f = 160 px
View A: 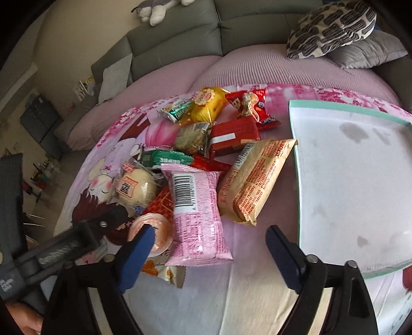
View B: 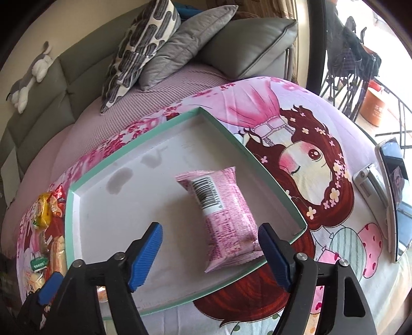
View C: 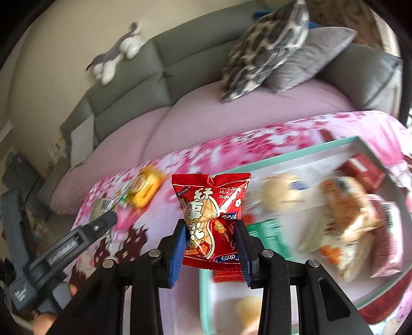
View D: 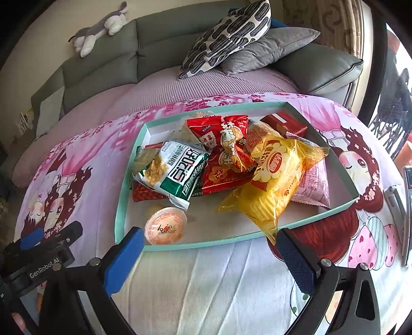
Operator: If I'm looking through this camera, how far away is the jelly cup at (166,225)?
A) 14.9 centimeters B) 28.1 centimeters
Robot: A
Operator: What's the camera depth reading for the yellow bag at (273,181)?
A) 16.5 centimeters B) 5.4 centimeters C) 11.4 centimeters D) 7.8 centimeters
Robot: C
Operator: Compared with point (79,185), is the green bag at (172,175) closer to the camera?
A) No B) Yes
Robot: B
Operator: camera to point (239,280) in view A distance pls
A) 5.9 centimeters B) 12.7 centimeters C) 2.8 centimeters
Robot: B
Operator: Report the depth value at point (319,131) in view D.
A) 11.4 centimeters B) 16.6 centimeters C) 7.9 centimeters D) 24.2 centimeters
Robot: D
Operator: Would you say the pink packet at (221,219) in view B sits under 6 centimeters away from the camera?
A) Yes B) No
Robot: B
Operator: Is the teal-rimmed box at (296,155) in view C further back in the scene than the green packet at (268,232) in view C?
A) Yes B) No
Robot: A
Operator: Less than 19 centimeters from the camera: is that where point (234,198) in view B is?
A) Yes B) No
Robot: A
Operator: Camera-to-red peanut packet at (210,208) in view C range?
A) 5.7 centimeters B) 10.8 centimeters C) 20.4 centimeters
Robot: B
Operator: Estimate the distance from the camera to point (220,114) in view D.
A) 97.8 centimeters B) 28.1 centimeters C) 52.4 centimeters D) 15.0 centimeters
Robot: B
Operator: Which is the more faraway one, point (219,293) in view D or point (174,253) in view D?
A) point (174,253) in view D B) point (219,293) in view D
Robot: A
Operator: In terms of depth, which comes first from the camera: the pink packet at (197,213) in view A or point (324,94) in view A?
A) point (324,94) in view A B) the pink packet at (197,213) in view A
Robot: B
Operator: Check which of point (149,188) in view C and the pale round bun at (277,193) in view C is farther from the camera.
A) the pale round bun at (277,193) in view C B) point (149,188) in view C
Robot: B
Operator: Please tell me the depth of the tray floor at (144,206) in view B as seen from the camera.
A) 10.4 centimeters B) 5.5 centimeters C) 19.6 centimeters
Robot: C
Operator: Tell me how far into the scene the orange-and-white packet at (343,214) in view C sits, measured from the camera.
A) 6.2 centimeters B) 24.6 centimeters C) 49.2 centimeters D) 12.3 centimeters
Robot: D
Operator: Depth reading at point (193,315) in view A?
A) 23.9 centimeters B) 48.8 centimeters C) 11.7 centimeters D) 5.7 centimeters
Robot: C
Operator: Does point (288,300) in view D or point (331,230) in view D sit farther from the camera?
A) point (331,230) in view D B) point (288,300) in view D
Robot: A
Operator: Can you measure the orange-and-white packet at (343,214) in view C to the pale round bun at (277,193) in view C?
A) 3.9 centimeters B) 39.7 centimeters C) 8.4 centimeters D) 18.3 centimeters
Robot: C
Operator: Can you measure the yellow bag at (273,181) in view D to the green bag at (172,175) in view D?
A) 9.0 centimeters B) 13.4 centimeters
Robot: A
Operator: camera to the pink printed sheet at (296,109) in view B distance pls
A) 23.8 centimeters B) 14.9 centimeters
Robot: A
